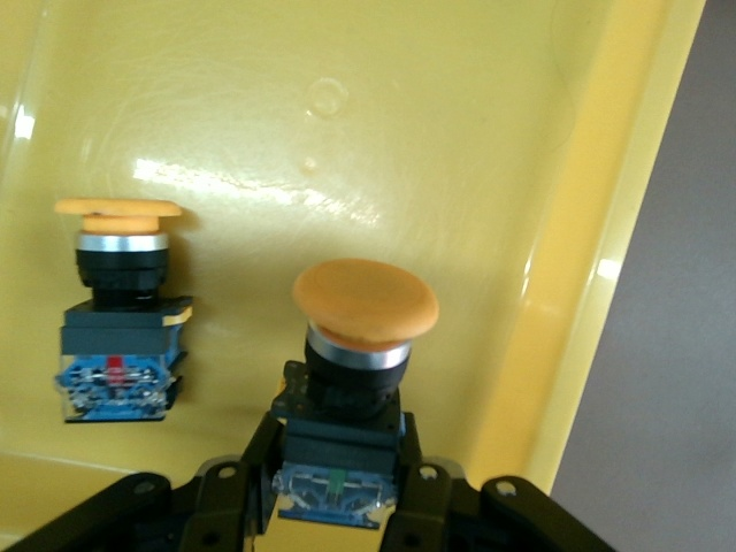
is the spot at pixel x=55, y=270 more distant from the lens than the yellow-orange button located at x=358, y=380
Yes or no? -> yes
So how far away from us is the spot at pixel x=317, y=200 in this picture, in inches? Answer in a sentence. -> The distance from the camera to the spot at pixel x=317, y=200 is 7.3 inches.
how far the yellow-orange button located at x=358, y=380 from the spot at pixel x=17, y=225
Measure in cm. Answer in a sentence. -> The yellow-orange button located at x=358, y=380 and the spot at pixel x=17, y=225 are 14.6 centimeters apart.
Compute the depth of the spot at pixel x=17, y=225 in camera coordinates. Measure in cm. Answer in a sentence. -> The spot at pixel x=17, y=225 is at a depth of 16.8 centimeters.
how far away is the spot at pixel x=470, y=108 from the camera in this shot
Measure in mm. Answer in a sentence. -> The z-distance from the camera to the spot at pixel x=470, y=108 is 193 millimeters.
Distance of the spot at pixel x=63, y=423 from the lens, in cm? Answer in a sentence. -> The spot at pixel x=63, y=423 lies at roughly 17.8 centimeters from the camera.
